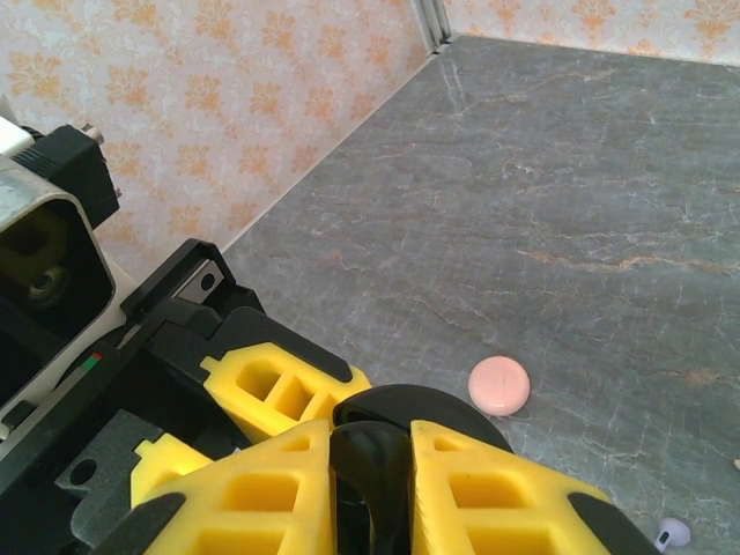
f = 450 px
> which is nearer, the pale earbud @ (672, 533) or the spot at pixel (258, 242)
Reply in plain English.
The pale earbud @ (672, 533), it seems.
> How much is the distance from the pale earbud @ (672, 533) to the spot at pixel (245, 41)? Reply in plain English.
roughly 70.2 centimetres
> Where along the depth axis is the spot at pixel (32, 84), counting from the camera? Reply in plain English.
50.8 centimetres from the camera.
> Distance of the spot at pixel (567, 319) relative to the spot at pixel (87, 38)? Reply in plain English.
Looks like 60.5 centimetres.
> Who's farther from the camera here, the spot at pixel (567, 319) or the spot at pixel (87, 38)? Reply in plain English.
My answer is the spot at pixel (87, 38).
